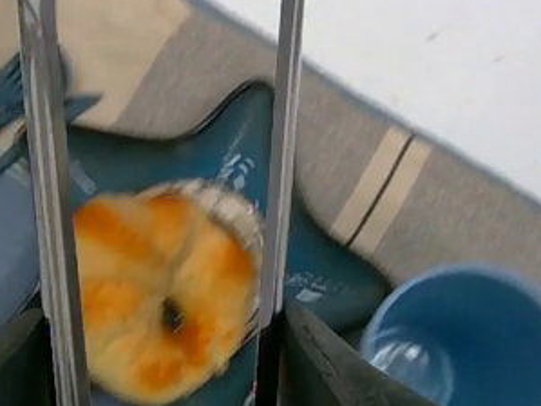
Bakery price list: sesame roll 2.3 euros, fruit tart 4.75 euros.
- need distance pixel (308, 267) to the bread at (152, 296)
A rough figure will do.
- That's roughly 9 cm.
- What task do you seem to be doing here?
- I seem to be picking up or placing a round golden pastry at a table setting.
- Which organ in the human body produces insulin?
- The pancreas
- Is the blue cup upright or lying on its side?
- Upright
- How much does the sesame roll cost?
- The sesame roll costs 2.3 euros.
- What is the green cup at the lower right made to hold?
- The cup at the lower right is blue, not green, and it looks made to hold a drink.
